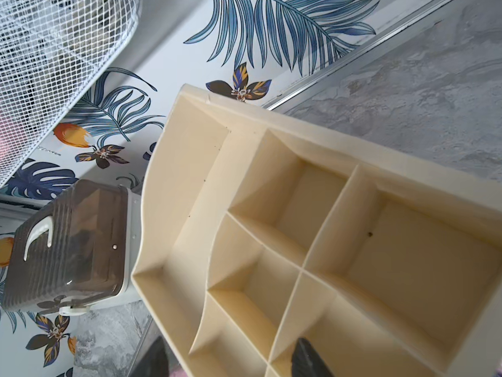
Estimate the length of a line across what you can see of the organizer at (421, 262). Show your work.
True size ≈ 22.1 cm
Edges: (141, 245), (500, 361)
Apparent size = sqrt((500 - 141)^2 + (361 - 245)^2) = 377 px
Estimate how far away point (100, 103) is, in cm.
52.6
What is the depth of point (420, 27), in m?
0.395
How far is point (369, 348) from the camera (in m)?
0.139
